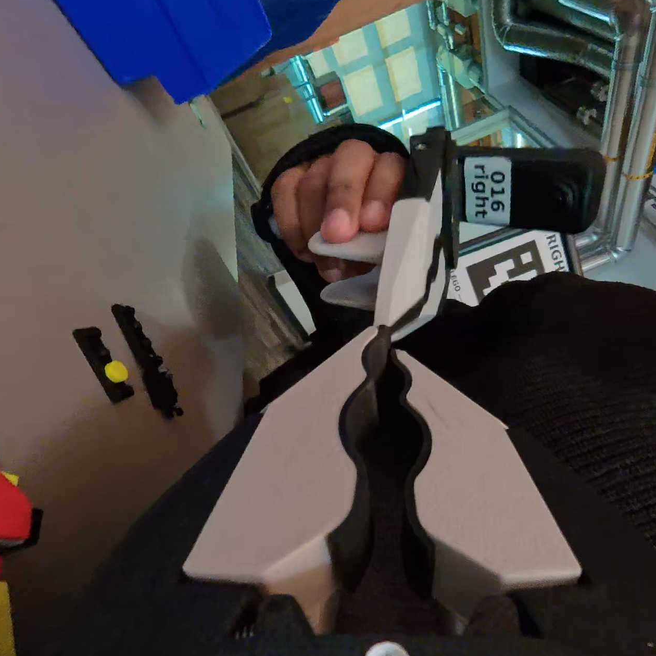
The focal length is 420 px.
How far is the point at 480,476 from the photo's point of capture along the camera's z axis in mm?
75

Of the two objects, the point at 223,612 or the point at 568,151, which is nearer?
the point at 223,612

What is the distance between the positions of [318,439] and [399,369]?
3.9 cm

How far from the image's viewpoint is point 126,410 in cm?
17.2

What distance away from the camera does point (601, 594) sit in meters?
0.052

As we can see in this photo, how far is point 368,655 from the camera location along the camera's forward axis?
0.046 meters

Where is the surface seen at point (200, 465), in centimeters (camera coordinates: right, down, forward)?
(-2.5, 2.8, 8.6)

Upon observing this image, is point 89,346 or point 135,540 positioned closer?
point 135,540

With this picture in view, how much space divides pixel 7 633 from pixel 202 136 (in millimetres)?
438

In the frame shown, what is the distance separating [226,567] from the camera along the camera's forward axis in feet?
0.211

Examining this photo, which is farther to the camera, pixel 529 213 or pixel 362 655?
pixel 529 213

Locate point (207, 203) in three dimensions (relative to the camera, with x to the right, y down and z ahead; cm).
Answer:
(-9.3, -9.7, 37.9)

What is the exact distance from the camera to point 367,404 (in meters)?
0.103

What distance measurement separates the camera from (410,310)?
164 mm

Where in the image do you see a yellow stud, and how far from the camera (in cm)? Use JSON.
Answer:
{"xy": [116, 370], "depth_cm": 16.8}

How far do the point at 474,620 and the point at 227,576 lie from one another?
0.122 feet

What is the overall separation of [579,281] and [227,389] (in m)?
0.282

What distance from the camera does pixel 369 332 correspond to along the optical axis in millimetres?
131
